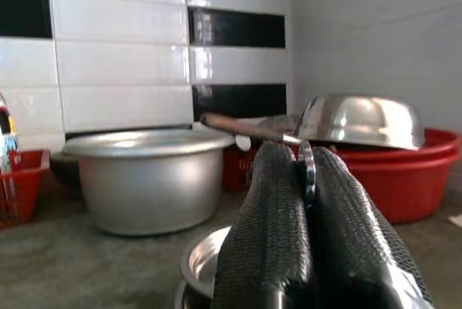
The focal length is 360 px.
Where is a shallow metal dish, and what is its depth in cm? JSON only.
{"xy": [338, 119], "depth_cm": 53.4}
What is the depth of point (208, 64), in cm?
89.2
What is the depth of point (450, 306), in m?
0.305
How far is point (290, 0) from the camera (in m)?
0.998
